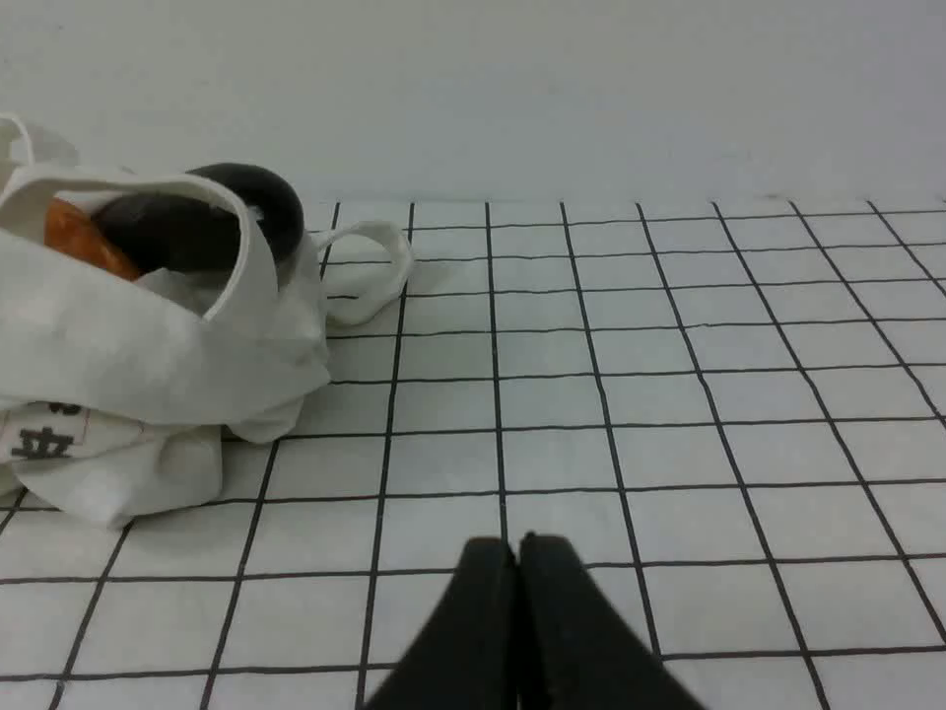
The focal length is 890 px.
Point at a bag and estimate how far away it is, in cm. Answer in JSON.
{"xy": [63, 376], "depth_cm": 28.1}
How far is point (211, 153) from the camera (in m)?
0.537
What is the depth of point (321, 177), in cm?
55.6
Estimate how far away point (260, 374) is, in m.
0.323
